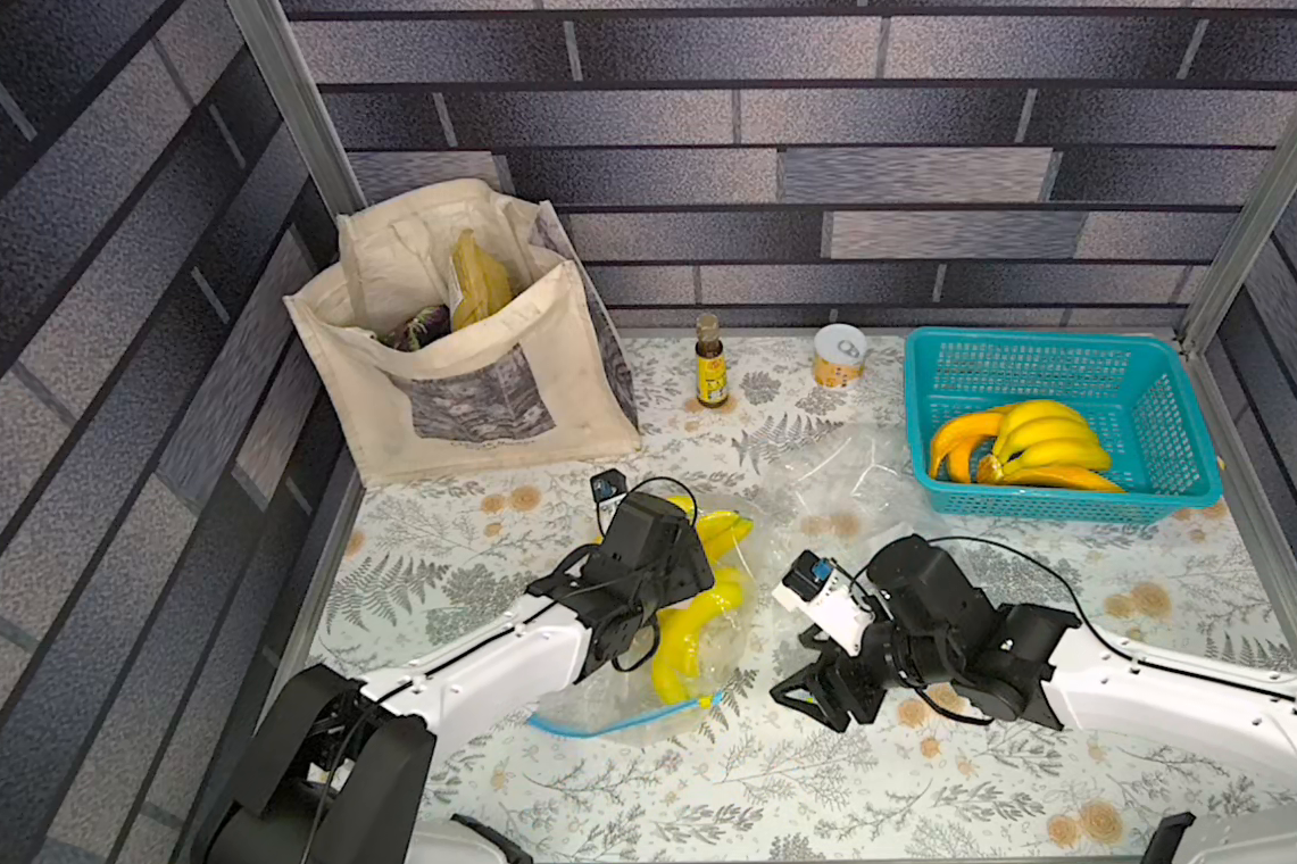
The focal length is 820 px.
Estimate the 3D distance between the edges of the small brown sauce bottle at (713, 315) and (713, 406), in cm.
14.0
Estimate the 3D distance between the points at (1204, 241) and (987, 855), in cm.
85.6
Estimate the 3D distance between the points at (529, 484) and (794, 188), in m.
0.522
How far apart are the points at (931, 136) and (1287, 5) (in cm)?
39.8
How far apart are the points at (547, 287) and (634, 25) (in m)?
0.315
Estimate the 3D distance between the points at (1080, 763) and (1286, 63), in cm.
82.4
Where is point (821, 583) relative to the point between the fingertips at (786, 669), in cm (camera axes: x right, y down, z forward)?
2.8, -10.1, -8.7
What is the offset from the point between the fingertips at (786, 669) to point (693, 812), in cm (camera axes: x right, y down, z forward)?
-9.1, 14.8, 1.9
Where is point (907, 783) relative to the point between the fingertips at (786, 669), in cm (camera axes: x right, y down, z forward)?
12.4, 12.8, 3.6
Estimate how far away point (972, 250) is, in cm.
116.5
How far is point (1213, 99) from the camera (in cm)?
99.6
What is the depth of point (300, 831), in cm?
44.2
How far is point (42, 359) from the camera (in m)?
0.631
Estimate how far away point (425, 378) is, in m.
0.865
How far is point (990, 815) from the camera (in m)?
0.818
